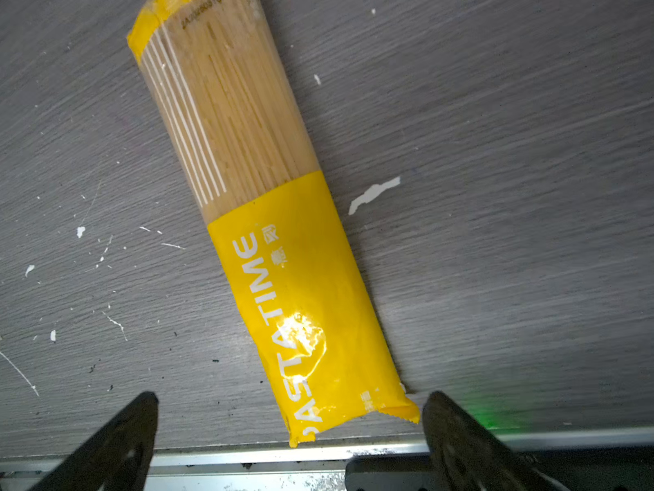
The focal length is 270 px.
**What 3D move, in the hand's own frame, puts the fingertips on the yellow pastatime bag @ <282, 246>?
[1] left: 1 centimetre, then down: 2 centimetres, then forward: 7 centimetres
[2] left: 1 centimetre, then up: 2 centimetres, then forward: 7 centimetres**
2

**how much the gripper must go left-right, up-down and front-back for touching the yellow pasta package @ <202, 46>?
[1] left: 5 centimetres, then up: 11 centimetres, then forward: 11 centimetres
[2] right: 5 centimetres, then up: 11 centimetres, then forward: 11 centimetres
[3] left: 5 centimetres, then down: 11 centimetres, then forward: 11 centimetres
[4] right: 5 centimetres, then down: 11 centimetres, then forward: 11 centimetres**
1

